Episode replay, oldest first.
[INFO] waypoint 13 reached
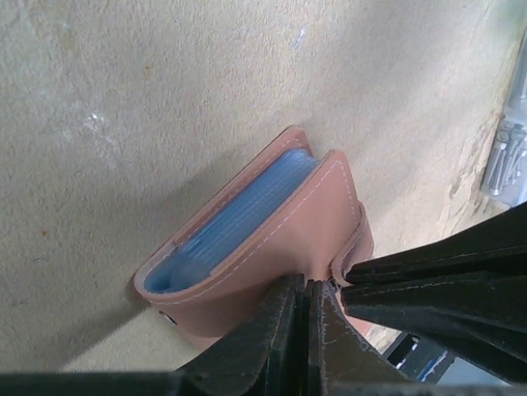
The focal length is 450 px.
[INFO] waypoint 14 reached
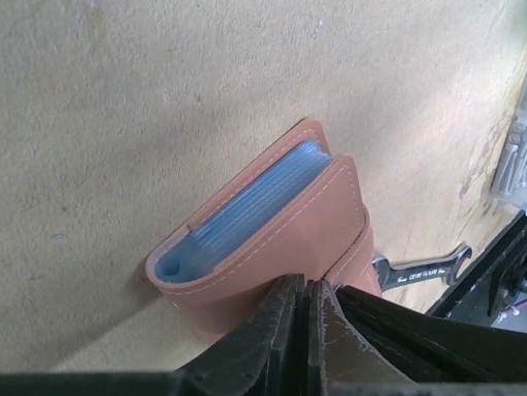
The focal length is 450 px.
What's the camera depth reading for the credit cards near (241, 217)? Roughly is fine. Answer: about 14 centimetres
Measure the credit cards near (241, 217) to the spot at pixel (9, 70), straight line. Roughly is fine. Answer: about 7 centimetres
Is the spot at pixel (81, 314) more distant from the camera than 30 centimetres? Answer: no
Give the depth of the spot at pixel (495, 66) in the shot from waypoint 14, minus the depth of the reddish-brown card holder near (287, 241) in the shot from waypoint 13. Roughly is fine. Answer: 11 centimetres
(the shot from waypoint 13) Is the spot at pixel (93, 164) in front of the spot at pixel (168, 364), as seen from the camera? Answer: yes
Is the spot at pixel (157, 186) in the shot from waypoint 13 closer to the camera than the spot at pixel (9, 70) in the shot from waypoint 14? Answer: no
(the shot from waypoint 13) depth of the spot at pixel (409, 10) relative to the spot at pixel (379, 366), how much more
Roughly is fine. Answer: about 11 centimetres
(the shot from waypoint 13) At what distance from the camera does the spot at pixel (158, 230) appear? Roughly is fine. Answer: about 14 centimetres
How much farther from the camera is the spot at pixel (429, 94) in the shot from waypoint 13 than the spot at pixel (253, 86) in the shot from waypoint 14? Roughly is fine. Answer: 8 centimetres
